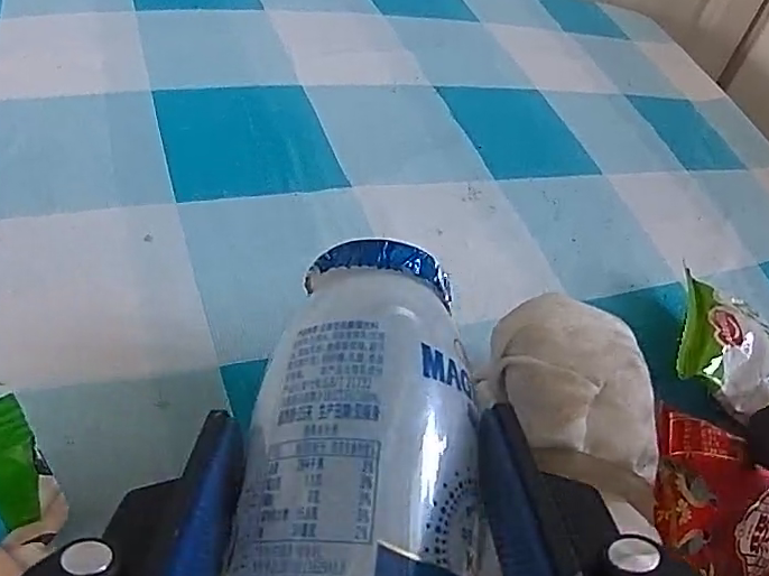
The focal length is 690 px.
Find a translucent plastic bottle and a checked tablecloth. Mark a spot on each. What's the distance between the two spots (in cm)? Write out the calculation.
Translucent plastic bottle: at (361, 485), depth ≈ 8.9 cm
Checked tablecloth: at (204, 149), depth ≈ 21.4 cm
Difference across the image ≈ 8.1 cm
Depth difference = 21.4 − 8.9 = 12.5 cm
Total distance = √(difference across the image² + depth difference²) = √(8.1² + 12.5²) = 14.9 cm
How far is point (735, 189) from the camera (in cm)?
29.4
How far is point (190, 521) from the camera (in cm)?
8.2
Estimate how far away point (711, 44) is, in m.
0.52
